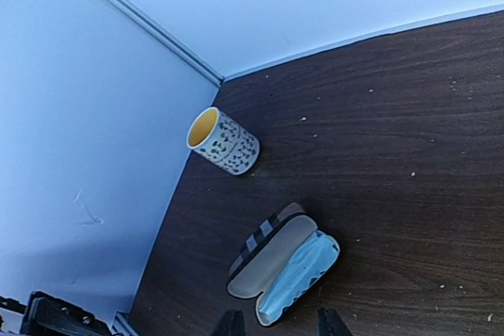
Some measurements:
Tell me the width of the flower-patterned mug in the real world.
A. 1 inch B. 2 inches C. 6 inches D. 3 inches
D

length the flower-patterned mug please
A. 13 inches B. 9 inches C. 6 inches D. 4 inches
C

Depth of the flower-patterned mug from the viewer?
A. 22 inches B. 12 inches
A

